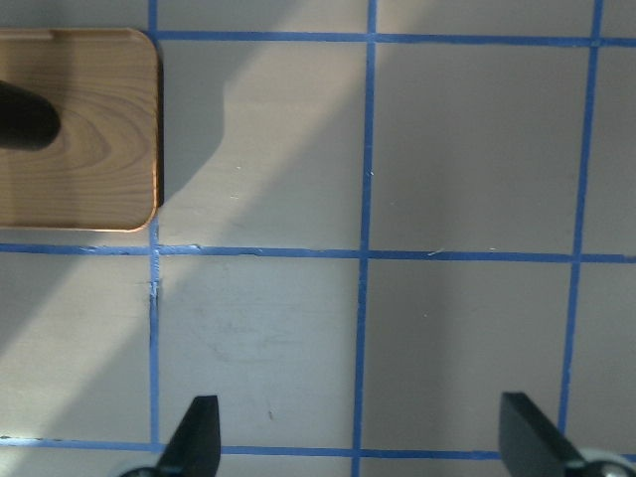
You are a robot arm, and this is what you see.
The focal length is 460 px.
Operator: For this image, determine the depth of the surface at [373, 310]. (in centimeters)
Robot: 53.0
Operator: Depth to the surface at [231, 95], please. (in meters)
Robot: 0.510
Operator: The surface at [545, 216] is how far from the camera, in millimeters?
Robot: 517
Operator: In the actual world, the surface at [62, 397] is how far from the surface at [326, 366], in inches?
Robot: 12.5
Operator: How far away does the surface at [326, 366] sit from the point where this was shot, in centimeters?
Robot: 53.7
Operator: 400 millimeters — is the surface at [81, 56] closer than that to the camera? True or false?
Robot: false
